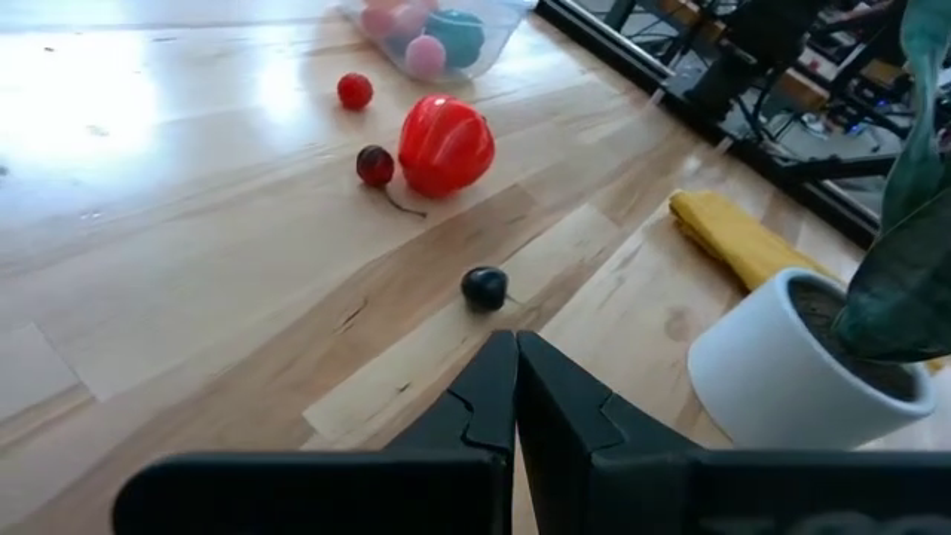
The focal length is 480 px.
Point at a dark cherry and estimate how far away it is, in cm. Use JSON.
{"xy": [483, 284], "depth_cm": 24.8}
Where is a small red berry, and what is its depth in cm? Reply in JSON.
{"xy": [375, 161], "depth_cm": 28.1}
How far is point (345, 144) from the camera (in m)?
0.31
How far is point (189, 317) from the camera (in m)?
0.19
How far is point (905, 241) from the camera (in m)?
0.20
